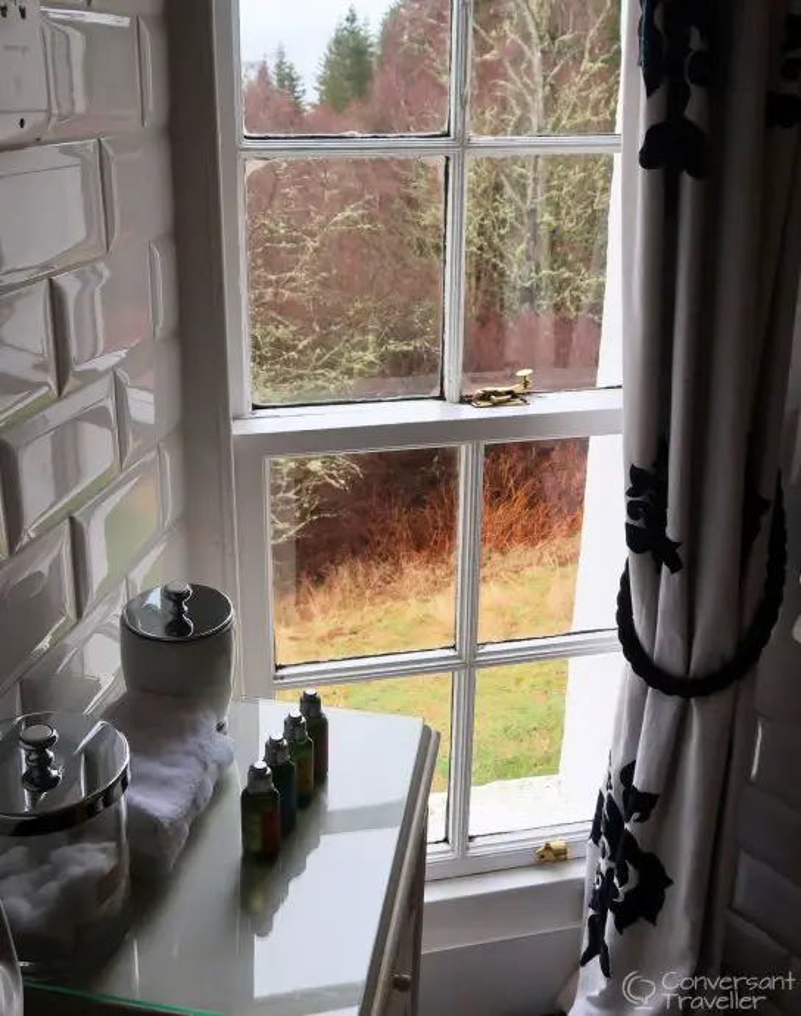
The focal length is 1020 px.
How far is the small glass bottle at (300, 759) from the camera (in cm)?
89.3
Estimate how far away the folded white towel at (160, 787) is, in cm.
82.9
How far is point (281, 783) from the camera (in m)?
0.85
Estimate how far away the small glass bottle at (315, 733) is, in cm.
93.3
